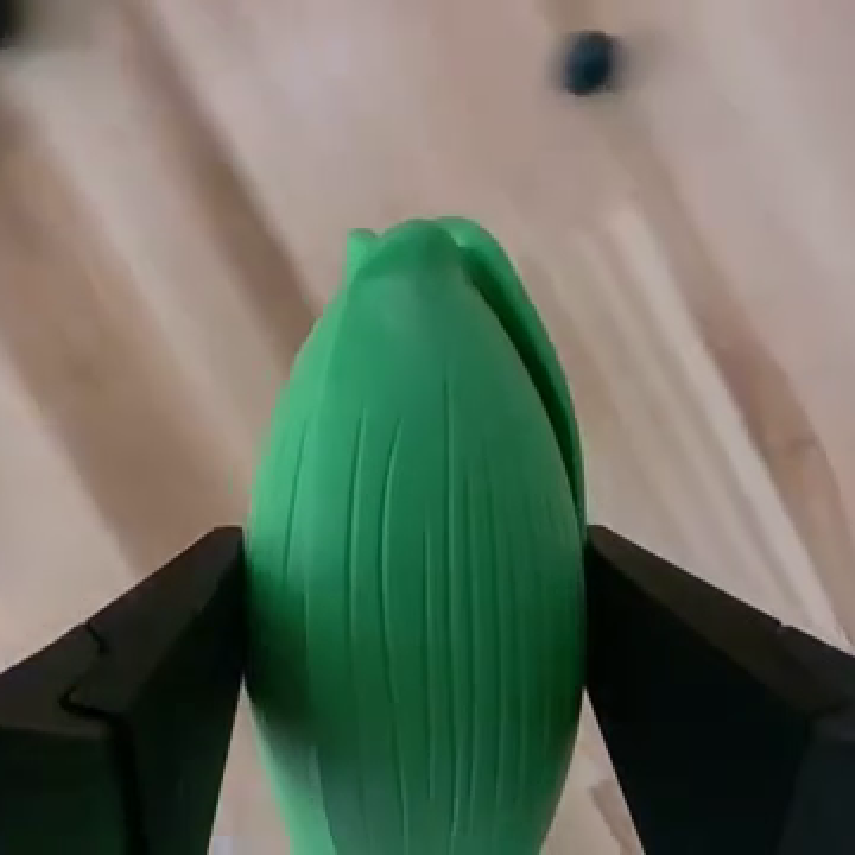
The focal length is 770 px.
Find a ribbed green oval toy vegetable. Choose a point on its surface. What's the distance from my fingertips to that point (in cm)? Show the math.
Where the fingertips would meet: at (423, 568), depth ≈ 11.0 cm
Ribbed green oval toy vegetable: at (419, 495), depth ≈ 8.8 cm
Forward = object depth − fingertip depth = 8.8 − 11.0 = -2.2 cm
Right of the fingertips ≈ -0.2 cm
Down from the fingertips ≈ -1.2 cm
Total distance = √(forward² + right² + down²) = √((-2.2)² + (-0.2)² + (-1.2)²) = 2.5 cm
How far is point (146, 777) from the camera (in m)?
0.07
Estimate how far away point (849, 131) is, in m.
0.21
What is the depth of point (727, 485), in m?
0.23
